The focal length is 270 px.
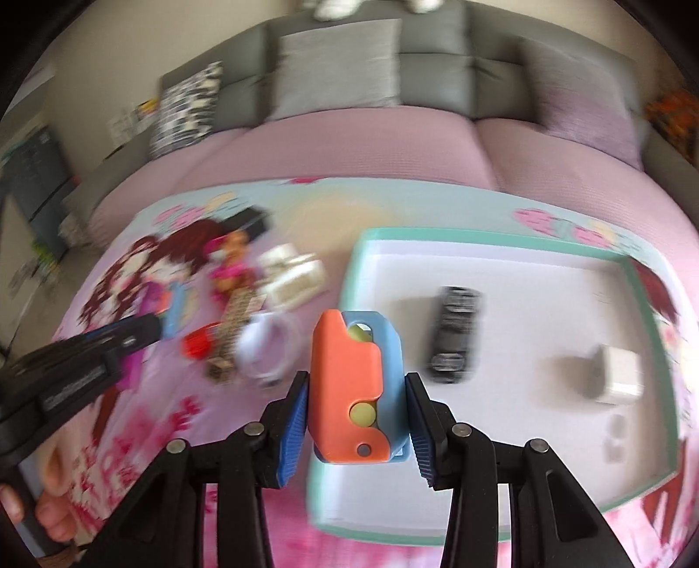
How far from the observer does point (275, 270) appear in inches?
8.16

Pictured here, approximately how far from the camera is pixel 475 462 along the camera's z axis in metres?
0.061

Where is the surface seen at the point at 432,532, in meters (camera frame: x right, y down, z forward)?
(0.048, 0.138, 0.118)

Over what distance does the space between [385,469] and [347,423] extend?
78 mm

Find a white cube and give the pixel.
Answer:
[621, 369]

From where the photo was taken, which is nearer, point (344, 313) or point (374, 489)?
point (344, 313)

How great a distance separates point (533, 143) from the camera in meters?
0.421

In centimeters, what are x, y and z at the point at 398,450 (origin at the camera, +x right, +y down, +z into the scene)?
(1.8, 5.7, 9.6)

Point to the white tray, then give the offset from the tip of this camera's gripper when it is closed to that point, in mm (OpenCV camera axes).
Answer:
[481, 501], offset (30, 10, -82)

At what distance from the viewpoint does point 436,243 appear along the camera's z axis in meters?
0.228

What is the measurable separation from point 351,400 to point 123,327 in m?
0.129

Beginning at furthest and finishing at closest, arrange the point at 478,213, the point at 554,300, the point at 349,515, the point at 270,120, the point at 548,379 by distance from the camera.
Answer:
the point at 270,120 → the point at 478,213 → the point at 554,300 → the point at 548,379 → the point at 349,515

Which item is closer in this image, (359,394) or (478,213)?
(359,394)

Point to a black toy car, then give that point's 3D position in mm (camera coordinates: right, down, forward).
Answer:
[455,334], at (66, 17, 168)

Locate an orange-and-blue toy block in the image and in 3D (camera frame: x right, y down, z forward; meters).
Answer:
[354, 389], at (0.000, 0.032, 0.104)

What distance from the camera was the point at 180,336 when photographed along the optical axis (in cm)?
23.4

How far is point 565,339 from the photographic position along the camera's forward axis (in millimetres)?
170

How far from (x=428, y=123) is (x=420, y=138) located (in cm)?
12.7

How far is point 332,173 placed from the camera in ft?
1.300

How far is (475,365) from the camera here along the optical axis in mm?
176

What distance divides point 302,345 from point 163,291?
7.44 inches
